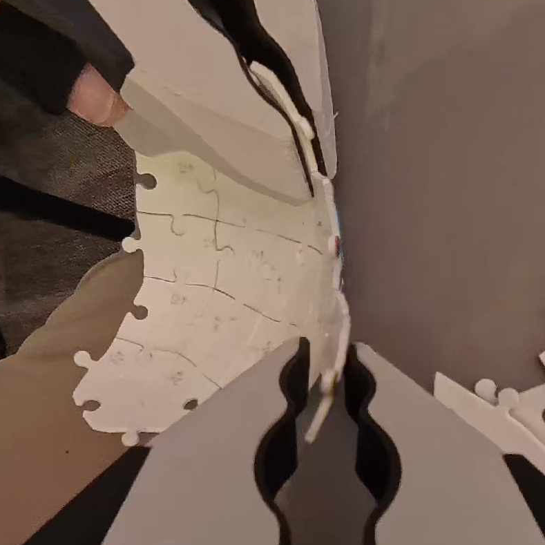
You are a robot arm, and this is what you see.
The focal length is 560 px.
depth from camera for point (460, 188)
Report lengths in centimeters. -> I'd say 17.1cm.
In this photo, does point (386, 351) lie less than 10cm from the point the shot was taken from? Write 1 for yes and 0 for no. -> 0
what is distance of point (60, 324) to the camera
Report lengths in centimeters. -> 37.4cm or so.
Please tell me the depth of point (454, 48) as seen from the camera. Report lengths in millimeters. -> Roughly 182mm.
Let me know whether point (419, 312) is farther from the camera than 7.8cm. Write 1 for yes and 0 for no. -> 1
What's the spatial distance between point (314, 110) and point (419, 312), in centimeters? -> Somewhere around 6.5cm.
